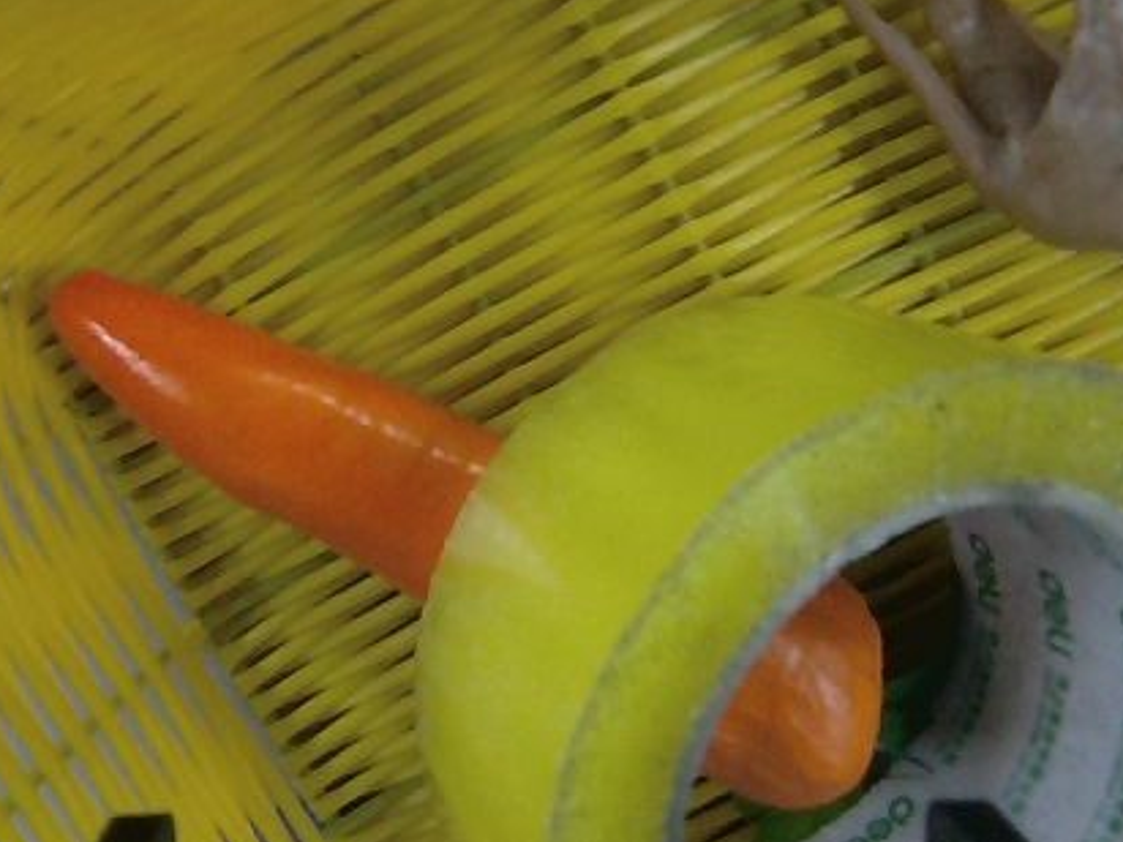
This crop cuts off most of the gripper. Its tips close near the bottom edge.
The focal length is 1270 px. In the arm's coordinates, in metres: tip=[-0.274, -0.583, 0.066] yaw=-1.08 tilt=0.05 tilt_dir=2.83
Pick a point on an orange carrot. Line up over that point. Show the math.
Orange carrot: pixel (282, 437)
Going straight down, the gripper lands at: (543, 837)
Gap right in the image ~ -0.037 m
Gap up in the image ~ 0.046 m
Image right, in the arm's axes = (cos(yaw), sin(yaw)) = (cos(-1.08), sin(-1.08)) = (0.471, -0.882)
Image up, in the arm's axes = (-sin(yaw), cos(yaw)) = (0.882, 0.471)
Move = gap right * image right + gap up * image up = -0.037 * (0.471, -0.882) + 0.046 * (0.882, 0.471) = (0.023, 0.054) m
New position = tip + move = (-0.274, -0.583) + (0.023, 0.054) = (-0.251, -0.529) m
Distance to move = sqrt(0.023**2 + 0.054**2) = 0.059 m
Lined up already (within 0.02 m)? 0.059 >= 0.02, so no
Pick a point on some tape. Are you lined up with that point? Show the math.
Tape: pixel (666, 519)
Going straight down, the gripper lands at: (543, 837)
Gap right in the image ~ 0.015 m
Gap up in the image ~ 0.044 m
Image right, in the arm's axes = (cos(yaw), sin(yaw)) = (cos(-1.08), sin(-1.08)) = (0.471, -0.882)
Image up, in the arm's axes = (-sin(yaw), cos(yaw)) = (0.882, 0.471)
Move = gap right * image right + gap up * image up = 0.015 * (0.471, -0.882) + 0.044 * (0.882, 0.471) = (0.046, 0.007) m
New position = tip + move = (-0.274, -0.583) + (0.046, 0.007) = (-0.228, -0.576) m
Distance to move = sqrt(0.046**2 + 0.007**2) = 0.047 m
Lined up (within 0.02 m)? 0.047 >= 0.02, so no
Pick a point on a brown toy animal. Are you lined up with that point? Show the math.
Brown toy animal: pixel (1116, 80)
Going straight down, the gripper lands at: (543, 837)
Gap right in the image ~ 0.080 m
Gap up in the image ~ 0.094 m
Image right, in the arm's axes = (cos(yaw), sin(yaw)) = (cos(-1.08), sin(-1.08)) = (0.471, -0.882)
Image up, in the arm's axes = (-sin(yaw), cos(yaw)) = (0.882, 0.471)
Move = gap right * image right + gap up * image up = 0.080 * (0.471, -0.882) + 0.094 * (0.882, 0.471) = (0.121, -0.026) m
New position = tip + move = (-0.274, -0.583) + (0.121, -0.026) = (-0.153, -0.609) m
Distance to move = sqrt(0.121**2 + (-0.026)**2) = 0.124 m
Lined up (within 0.02 m)? 0.124 >= 0.02, so no
